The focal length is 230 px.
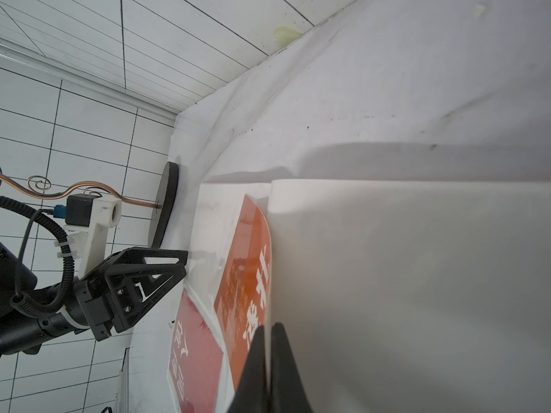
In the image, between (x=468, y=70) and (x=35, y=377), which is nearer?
(x=468, y=70)

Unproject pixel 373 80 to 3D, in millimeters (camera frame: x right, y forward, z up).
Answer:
(51, 122, 62)

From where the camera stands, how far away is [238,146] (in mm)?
258

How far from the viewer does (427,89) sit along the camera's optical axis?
0.323 feet

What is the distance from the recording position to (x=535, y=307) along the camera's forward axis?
0.063 meters

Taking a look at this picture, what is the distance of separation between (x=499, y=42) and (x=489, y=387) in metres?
0.103

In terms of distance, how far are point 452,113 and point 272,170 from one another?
0.399ft

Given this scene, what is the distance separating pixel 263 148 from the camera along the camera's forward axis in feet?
0.682

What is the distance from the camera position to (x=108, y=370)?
2.385ft

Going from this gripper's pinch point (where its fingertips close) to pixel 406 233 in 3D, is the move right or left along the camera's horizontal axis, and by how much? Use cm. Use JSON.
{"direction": "right", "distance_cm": 5.2}

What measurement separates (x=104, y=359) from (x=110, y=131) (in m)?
0.660

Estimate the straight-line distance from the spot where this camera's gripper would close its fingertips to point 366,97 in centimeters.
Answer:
11.9

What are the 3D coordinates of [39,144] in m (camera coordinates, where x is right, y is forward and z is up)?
(-0.593, 0.563, 0.146)

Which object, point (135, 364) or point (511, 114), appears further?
point (135, 364)

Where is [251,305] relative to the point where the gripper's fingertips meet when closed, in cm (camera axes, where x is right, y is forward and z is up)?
(-1.3, 4.8, -0.7)

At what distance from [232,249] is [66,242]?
0.206 metres

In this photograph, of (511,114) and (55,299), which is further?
(55,299)

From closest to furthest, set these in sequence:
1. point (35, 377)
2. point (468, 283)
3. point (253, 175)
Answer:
point (468, 283)
point (253, 175)
point (35, 377)

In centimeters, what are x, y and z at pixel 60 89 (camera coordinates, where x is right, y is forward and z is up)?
(-54.4, 56.8, 27.6)

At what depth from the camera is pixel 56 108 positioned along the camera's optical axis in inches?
22.42

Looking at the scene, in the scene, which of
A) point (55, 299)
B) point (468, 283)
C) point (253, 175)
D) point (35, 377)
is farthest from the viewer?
point (35, 377)

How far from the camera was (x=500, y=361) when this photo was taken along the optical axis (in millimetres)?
66

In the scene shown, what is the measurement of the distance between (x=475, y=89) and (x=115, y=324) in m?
0.336

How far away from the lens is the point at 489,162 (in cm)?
7.6

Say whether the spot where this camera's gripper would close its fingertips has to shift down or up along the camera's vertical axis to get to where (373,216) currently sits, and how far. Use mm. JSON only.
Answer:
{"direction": "up", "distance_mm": 46}

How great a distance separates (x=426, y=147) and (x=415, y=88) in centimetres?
2.8

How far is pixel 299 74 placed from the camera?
0.182 m
